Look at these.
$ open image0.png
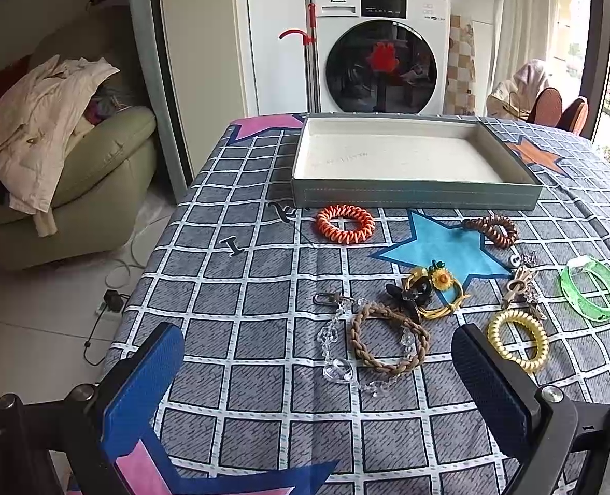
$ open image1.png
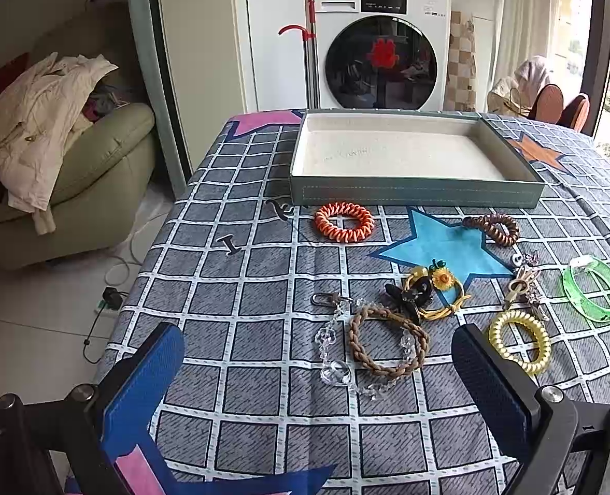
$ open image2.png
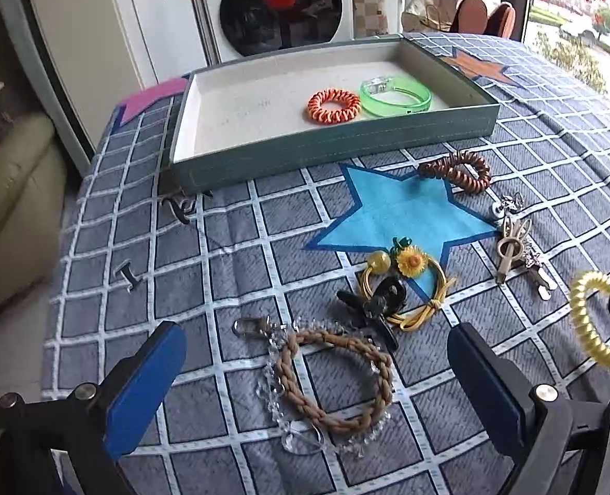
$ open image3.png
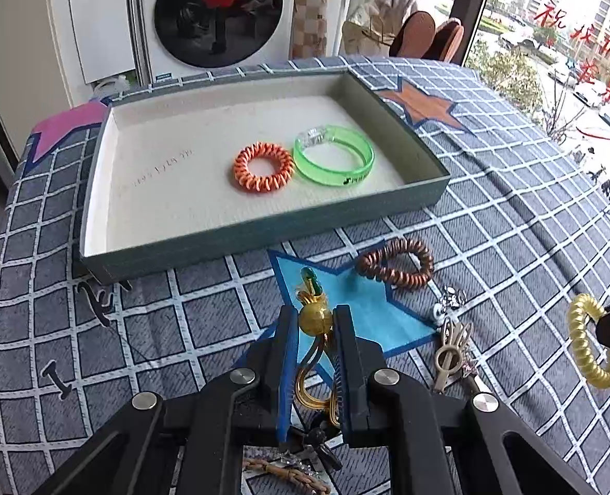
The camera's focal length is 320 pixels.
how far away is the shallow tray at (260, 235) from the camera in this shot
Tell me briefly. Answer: About 21.5 centimeters.
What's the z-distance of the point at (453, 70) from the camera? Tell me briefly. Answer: It's 51.1 centimeters away.
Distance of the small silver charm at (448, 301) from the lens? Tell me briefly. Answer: Roughly 21.3 centimeters.
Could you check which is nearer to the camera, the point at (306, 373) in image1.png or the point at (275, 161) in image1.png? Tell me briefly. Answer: The point at (306, 373) in image1.png, by the look of it.
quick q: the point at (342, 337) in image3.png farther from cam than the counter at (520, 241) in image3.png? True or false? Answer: false
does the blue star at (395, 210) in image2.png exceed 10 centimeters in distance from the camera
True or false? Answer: true
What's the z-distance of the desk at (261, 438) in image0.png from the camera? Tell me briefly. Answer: I'd say 16.7 centimeters.
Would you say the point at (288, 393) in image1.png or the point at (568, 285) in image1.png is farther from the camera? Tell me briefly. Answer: That's the point at (568, 285) in image1.png.
